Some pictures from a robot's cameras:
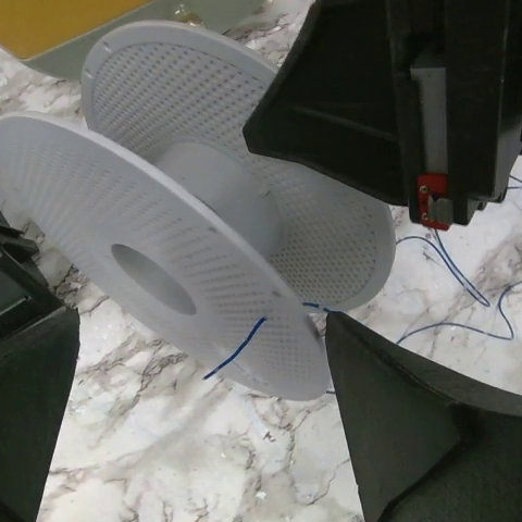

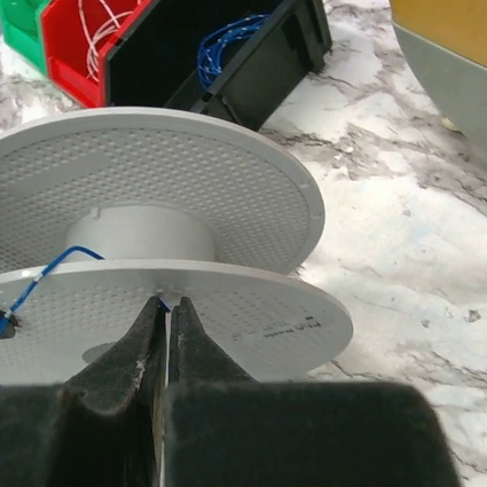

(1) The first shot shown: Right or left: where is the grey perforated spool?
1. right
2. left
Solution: 2
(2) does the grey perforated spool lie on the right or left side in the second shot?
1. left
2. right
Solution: 1
